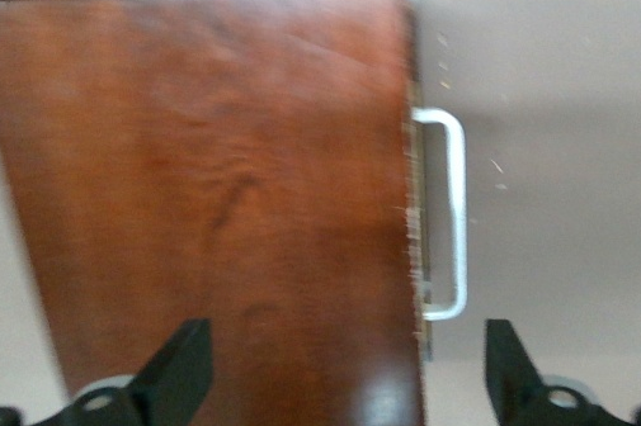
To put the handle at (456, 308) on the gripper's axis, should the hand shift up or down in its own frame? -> Down
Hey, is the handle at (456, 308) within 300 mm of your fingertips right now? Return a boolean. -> True
